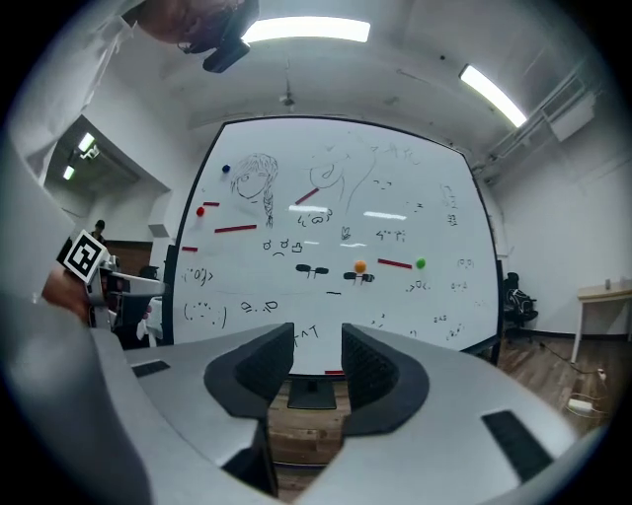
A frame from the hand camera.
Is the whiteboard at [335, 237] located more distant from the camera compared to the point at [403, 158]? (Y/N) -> N
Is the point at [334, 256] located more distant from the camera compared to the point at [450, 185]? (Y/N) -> N
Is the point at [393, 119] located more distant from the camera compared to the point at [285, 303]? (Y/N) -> Y
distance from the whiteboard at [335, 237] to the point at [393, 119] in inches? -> about 97.2 inches
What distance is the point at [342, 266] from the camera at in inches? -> about 14.7 inches
